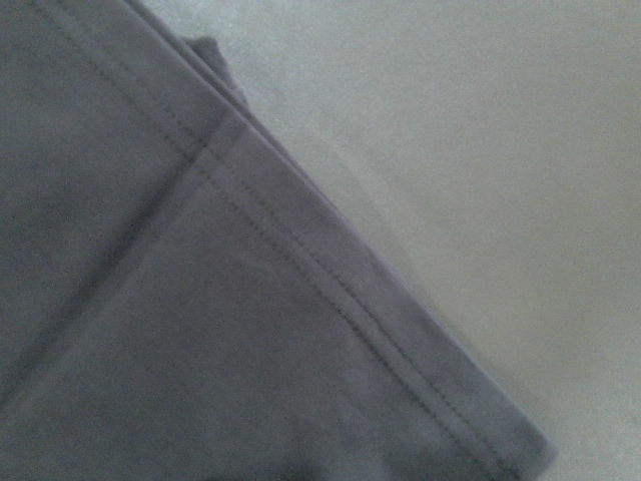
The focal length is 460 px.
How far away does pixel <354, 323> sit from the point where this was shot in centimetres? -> 14.3
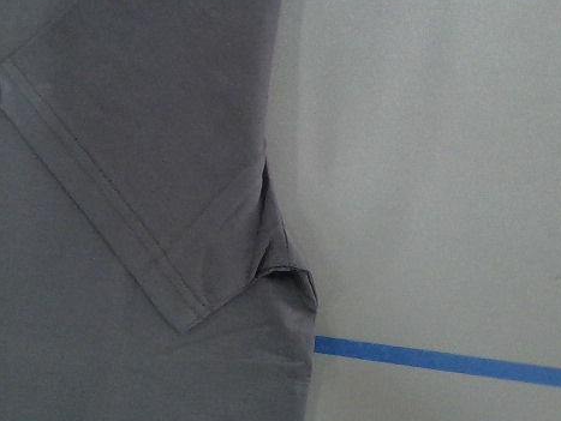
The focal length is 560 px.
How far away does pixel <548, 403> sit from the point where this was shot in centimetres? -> 30.0
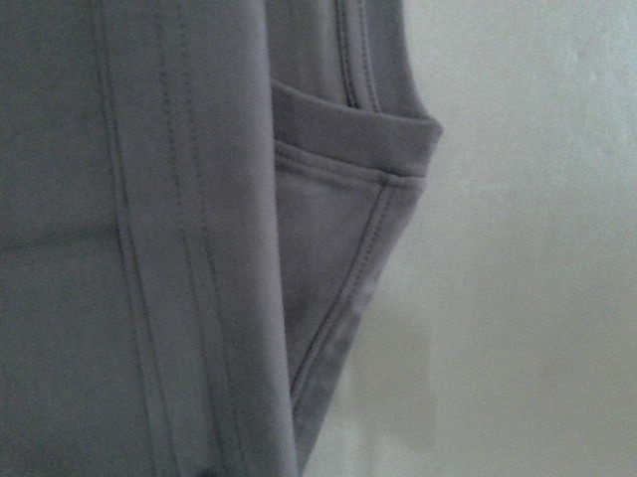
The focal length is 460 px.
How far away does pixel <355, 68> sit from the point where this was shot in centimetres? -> 14.6
